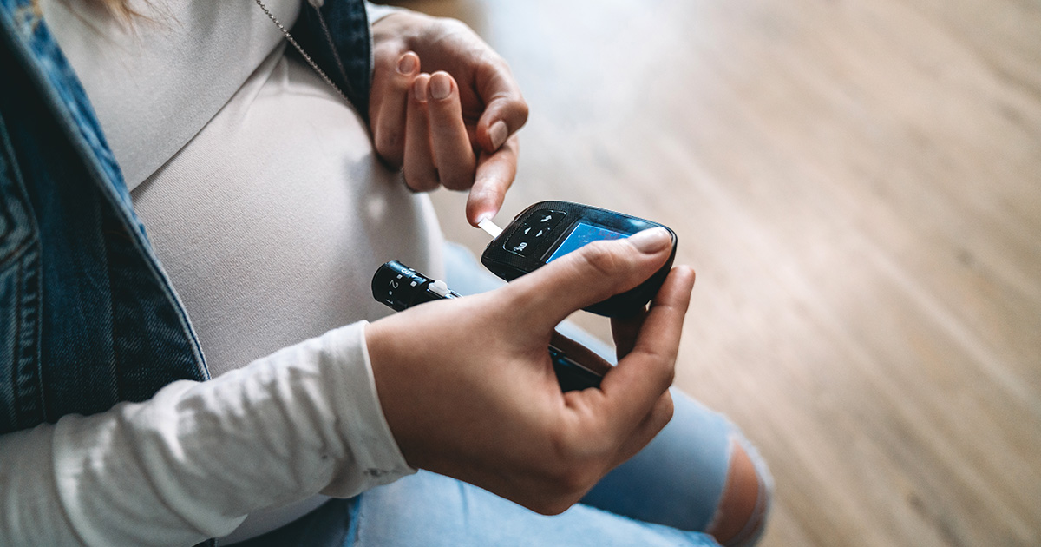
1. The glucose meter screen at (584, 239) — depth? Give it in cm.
31.4 cm.
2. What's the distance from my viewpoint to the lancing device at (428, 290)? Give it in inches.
11.5 in.
